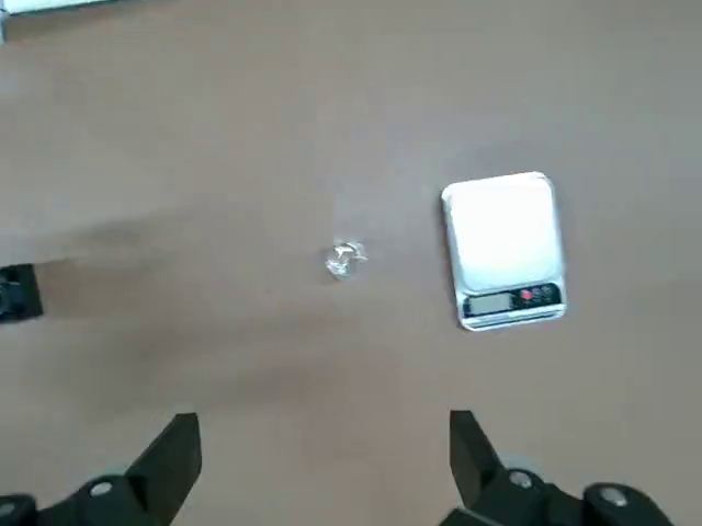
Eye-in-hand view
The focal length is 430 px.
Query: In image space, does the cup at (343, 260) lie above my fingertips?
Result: yes
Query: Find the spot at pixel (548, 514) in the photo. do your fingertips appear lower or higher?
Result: higher
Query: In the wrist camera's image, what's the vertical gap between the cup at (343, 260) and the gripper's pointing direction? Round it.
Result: 1 centimetre up
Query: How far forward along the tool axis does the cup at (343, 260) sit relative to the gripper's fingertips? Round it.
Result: roughly 44 centimetres
